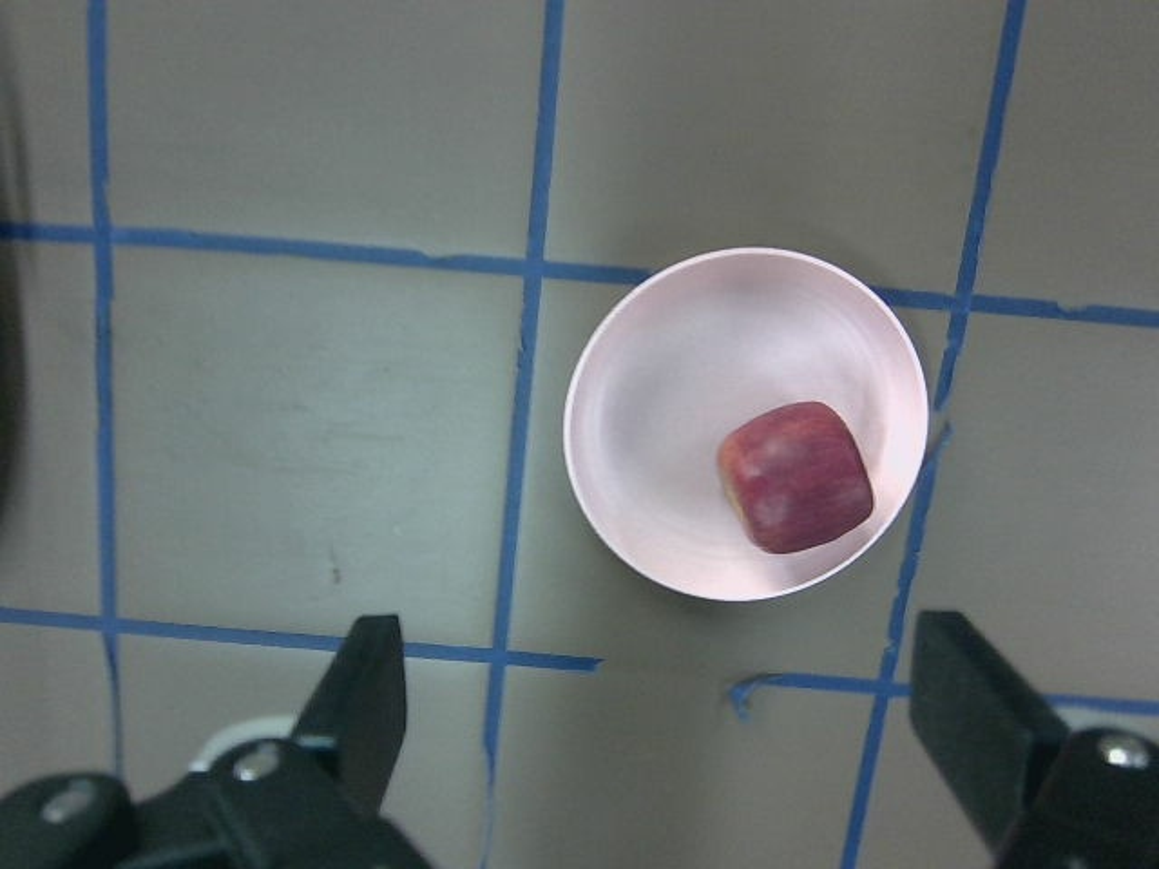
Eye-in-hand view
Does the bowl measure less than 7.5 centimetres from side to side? nope
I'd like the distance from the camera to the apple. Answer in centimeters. 39.5
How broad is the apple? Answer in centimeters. 6.4
